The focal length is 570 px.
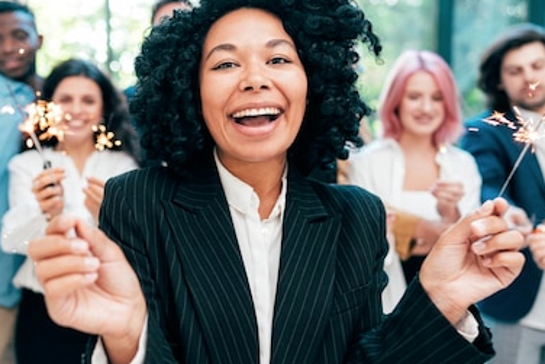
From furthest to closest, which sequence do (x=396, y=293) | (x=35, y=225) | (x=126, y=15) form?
1. (x=126, y=15)
2. (x=396, y=293)
3. (x=35, y=225)

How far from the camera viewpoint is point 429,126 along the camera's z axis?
2603mm

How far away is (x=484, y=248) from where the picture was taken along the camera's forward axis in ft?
3.52

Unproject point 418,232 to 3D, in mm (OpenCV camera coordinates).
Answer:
(568, 197, 2349)

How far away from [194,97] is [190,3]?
24cm

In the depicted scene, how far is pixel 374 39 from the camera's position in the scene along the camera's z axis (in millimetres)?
1393

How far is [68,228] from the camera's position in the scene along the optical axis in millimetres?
791

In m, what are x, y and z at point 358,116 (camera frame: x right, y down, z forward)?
(0.21, -0.16, 1.45)

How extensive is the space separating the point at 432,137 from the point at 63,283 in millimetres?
2199

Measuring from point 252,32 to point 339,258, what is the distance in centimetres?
53

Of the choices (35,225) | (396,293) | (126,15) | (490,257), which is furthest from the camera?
(126,15)

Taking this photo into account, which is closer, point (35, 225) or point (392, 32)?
point (35, 225)

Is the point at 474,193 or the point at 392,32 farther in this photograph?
the point at 392,32

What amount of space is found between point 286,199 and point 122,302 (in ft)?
1.67

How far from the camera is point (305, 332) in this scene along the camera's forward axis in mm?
1181

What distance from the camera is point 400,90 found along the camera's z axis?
265cm

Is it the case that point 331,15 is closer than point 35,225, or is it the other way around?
point 331,15

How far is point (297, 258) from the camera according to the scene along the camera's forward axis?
122 centimetres

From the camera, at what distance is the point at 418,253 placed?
2.39 meters

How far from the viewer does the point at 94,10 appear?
4.82 meters

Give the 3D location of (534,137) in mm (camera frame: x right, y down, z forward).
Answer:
(912, -162, 2120)

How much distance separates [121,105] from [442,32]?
14.8 ft

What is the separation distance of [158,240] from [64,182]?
3.48ft
